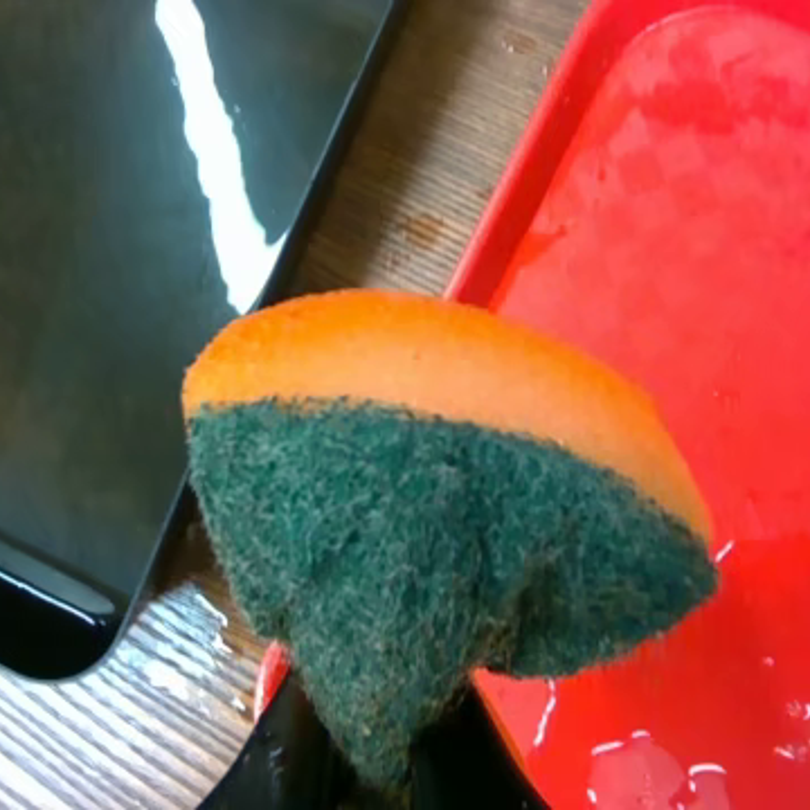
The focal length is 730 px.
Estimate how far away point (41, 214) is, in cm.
24.7
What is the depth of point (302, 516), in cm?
6.6
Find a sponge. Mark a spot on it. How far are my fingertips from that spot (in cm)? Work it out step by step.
Where the fingertips would meet: pixel (374, 665), depth ≈ 9.5 cm
Sponge: pixel (457, 520), depth ≈ 6.5 cm
Forward = object depth − fingertip depth = 6.5 − 9.5 = -3.0 cm
Right of the fingertips ≈ 0.8 cm
Down from the fingertips ≈ -2.4 cm
Straight-line distance = √(forward² + right² + down²) = √((-3.0)² + 0.8² + (-2.4)²) = 3.9 cm
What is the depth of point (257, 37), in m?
0.236
